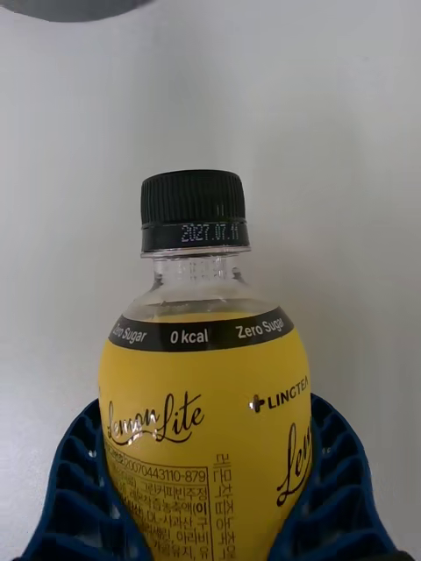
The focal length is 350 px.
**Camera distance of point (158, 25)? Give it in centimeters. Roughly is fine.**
15

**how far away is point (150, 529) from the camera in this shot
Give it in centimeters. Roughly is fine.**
9

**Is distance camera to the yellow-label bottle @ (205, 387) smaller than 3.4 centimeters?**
No

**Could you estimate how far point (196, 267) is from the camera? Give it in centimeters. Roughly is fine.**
10

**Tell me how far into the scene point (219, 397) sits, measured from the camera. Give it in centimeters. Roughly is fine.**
8

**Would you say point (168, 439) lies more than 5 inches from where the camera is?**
No

